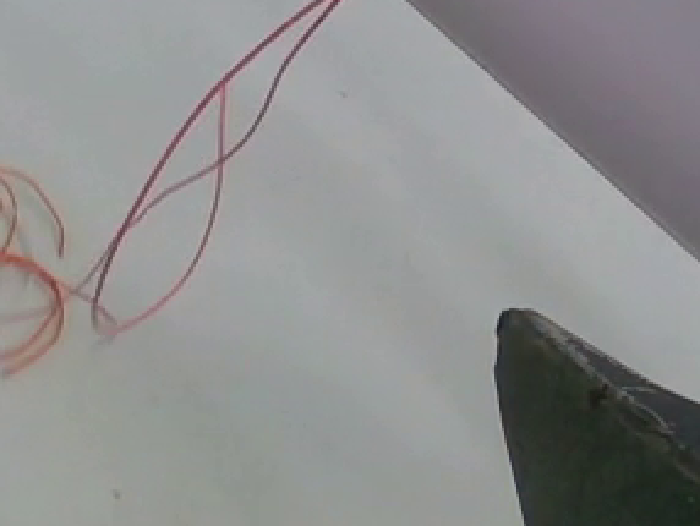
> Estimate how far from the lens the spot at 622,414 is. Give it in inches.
Around 4.2 in.
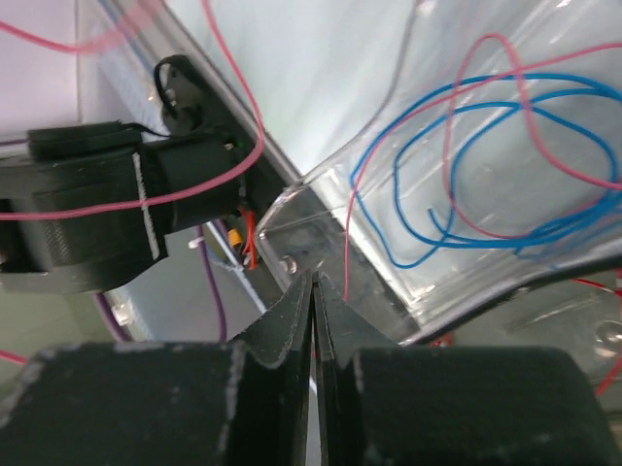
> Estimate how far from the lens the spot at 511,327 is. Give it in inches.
Around 6.9 in.
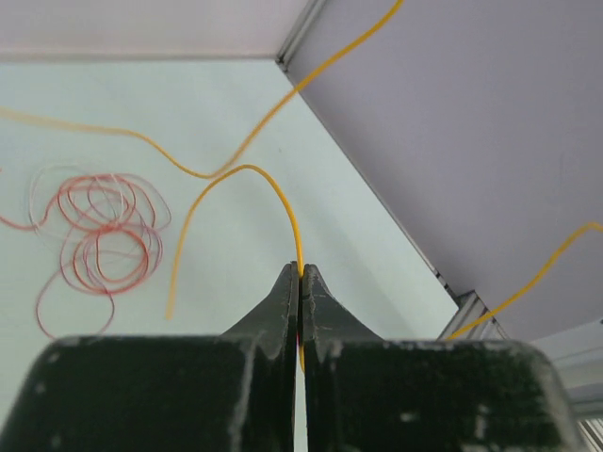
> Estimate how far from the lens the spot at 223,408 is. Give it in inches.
Around 1.2 in.
